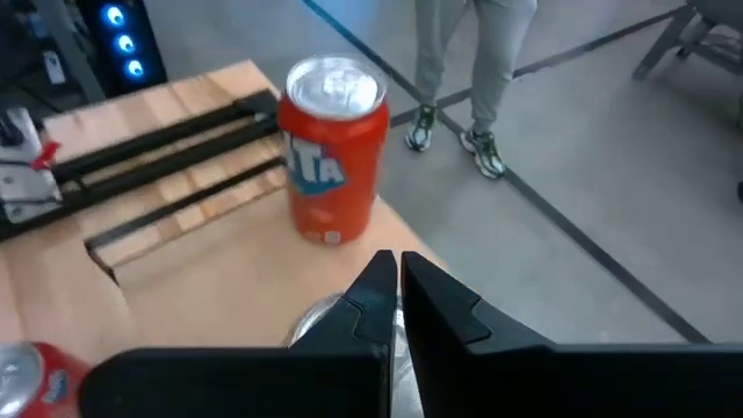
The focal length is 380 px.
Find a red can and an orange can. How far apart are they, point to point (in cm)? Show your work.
Red can: at (42, 373), depth ≈ 23.8 cm
Orange can: at (333, 109), depth ≈ 19.6 cm
Offset across the image ≈ 24.6 cm
Depth offset = 23.8 - 19.6 = 4.2 cm
Distance = sqrt(offset across the image^2 + depth offset^2) = sqrt(24.6^2 + 4.2^2) = 25.0 cm
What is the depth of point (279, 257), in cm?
27.6
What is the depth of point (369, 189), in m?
0.245
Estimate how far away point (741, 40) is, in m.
2.163
